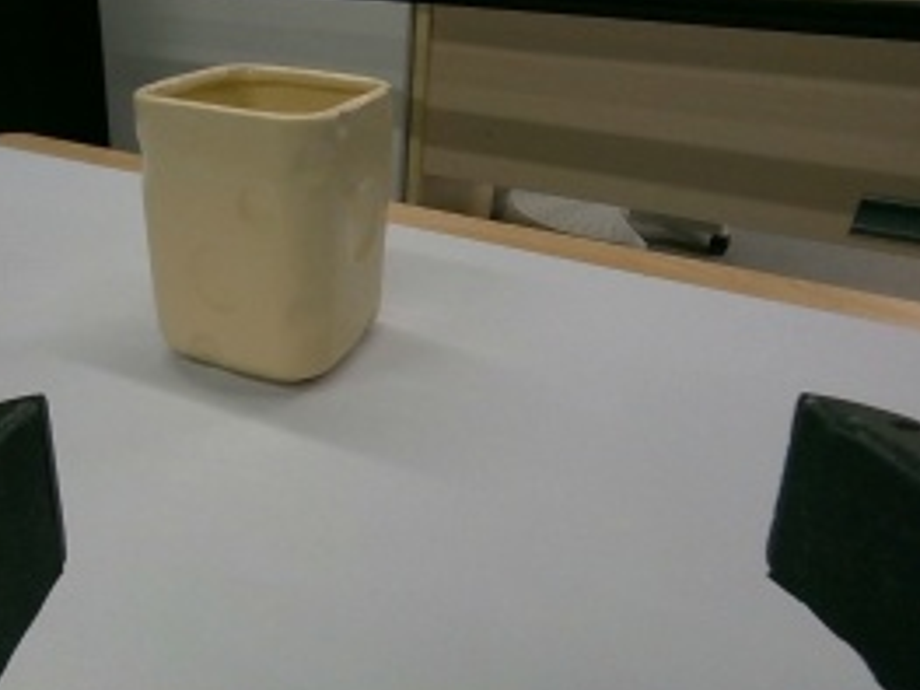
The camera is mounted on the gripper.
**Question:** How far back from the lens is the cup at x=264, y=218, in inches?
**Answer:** The cup at x=264, y=218 sits about 10.6in away.

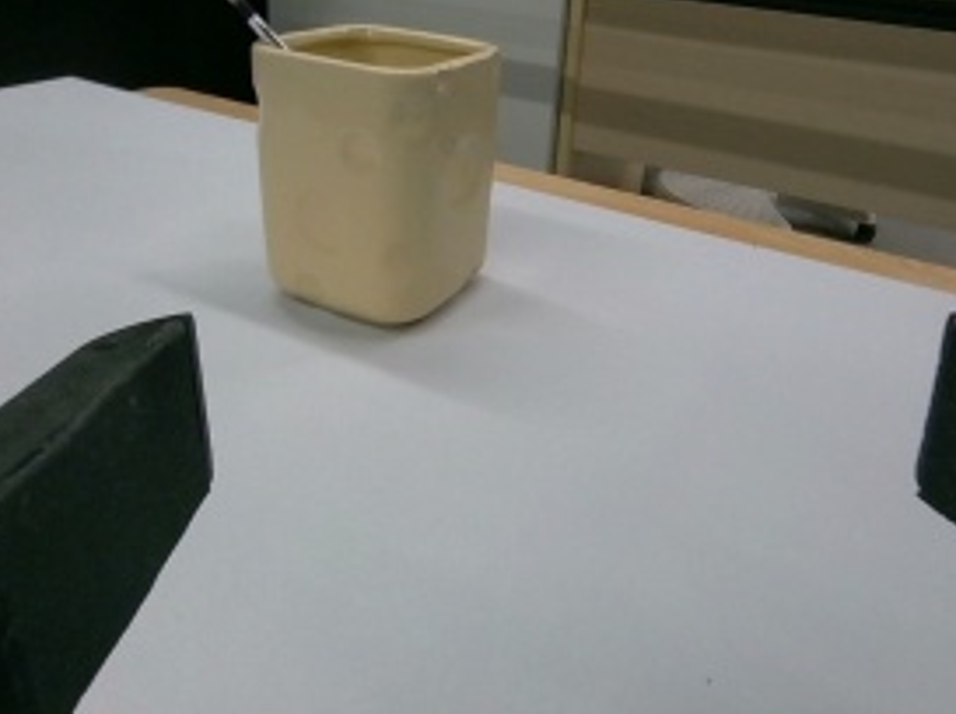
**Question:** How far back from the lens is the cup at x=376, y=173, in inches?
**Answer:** The cup at x=376, y=173 sits about 11.2in away.

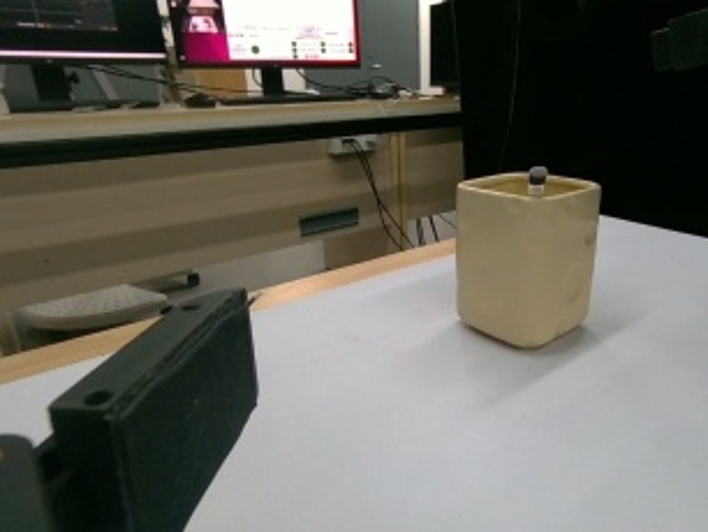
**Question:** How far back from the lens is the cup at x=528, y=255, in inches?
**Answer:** The cup at x=528, y=255 sits about 12.7in away.

